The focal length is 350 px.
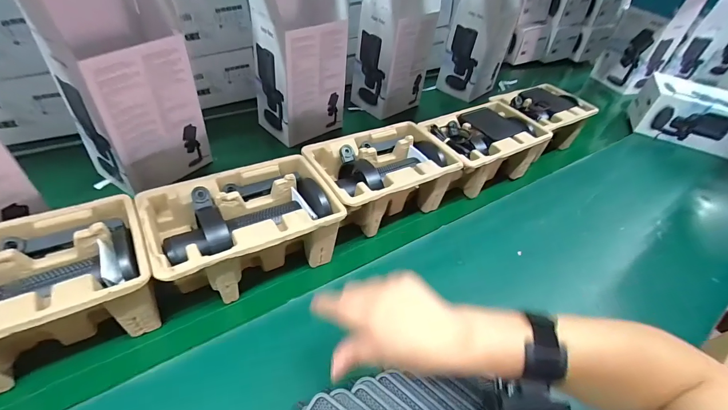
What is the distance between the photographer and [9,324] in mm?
301

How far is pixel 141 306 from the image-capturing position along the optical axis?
1.269 feet

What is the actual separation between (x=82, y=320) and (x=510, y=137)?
698 mm

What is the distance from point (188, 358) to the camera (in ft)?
1.32

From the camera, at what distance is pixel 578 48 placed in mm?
1424

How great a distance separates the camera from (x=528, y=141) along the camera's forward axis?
0.64m

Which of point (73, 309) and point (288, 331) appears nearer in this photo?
point (73, 309)

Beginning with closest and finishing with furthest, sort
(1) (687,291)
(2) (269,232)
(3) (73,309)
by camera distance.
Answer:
(3) (73,309) < (2) (269,232) < (1) (687,291)

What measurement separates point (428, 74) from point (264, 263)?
2.762 feet

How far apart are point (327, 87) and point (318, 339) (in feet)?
1.64

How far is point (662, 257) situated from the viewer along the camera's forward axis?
632 mm

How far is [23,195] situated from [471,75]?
3.161ft

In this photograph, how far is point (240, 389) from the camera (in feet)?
1.33

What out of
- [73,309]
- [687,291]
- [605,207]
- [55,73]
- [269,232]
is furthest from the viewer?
[605,207]

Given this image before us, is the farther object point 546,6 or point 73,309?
point 546,6

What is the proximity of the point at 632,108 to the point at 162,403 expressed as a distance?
4.569 feet

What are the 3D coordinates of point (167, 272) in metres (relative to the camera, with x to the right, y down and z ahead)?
(-0.202, 0.069, 0.361)

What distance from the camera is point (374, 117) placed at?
88.5 centimetres

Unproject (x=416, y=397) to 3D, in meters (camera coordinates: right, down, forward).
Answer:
(0.055, 0.200, 0.366)

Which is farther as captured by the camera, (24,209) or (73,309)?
(24,209)

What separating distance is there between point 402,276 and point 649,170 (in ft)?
2.84

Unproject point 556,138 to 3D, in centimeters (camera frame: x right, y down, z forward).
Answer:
(48.3, -16.7, 88.0)

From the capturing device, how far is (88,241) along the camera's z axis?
39.4cm
